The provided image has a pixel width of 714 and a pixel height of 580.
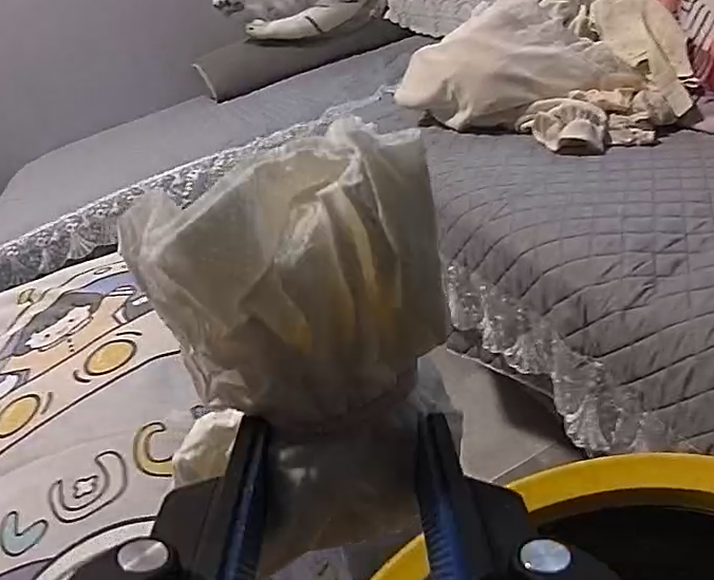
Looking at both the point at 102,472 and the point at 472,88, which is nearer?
the point at 102,472

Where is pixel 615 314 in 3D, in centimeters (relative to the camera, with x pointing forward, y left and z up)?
(61.8, -26.0, -2.6)

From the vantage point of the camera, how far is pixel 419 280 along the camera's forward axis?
0.348 feet

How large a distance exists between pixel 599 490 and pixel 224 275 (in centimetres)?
26.1

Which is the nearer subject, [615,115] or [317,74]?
[615,115]

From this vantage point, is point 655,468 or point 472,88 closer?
point 655,468

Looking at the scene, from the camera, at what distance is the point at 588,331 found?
0.652 meters

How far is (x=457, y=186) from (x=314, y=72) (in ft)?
4.010

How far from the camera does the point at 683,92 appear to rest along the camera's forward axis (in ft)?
2.832

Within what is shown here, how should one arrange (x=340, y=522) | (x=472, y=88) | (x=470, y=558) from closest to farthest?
(x=470, y=558), (x=340, y=522), (x=472, y=88)

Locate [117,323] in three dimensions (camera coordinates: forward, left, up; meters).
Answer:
(0.535, 0.206, -0.030)

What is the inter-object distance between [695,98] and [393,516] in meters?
0.960

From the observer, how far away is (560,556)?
0.262 ft

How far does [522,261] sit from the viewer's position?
74.8 cm

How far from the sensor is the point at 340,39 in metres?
2.054

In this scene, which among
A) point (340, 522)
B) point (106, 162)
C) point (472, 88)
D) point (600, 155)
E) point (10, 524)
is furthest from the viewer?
point (106, 162)

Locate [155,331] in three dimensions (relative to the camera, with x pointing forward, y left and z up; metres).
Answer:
(0.516, 0.165, -0.034)

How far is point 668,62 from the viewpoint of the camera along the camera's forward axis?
877 mm

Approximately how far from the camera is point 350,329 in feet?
0.345

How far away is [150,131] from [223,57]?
376 millimetres

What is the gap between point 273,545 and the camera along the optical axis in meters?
0.114

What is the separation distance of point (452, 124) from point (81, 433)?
862 mm

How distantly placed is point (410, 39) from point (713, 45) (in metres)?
1.386
